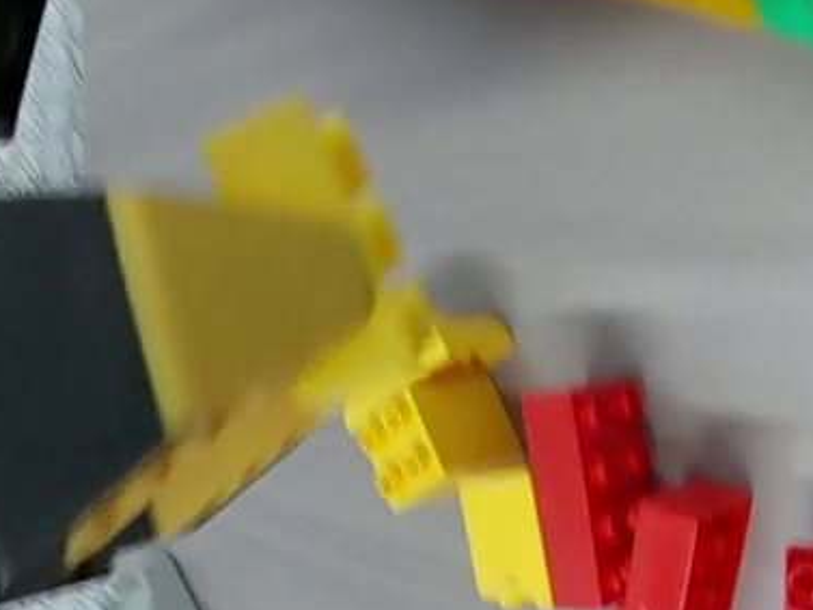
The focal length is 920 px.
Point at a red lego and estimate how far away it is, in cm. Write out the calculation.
Pixel: (589, 447)
Opposite edges: (580, 388), (613, 603)
Span in pixels = √((613 − 580)² + (603 − 388)²) = 218 px
True span ≈ 6.2 cm
Distance = focal length × true span / span in pixels = 920 × 6.2 / 218 = 26.2 cm
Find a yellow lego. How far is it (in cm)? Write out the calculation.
Pixel: (501, 514)
Opposite edges: (493, 473), (517, 609)
Span in pixels = √((517 − 493)² + (609 − 473)²) = 138 px
True span ≈ 4.3 cm
Distance = focal length × true span / span in pixels = 920 × 4.3 / 138 = 28.7 cm
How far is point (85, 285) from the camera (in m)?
0.119
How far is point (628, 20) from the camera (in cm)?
24.6
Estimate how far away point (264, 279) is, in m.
0.128
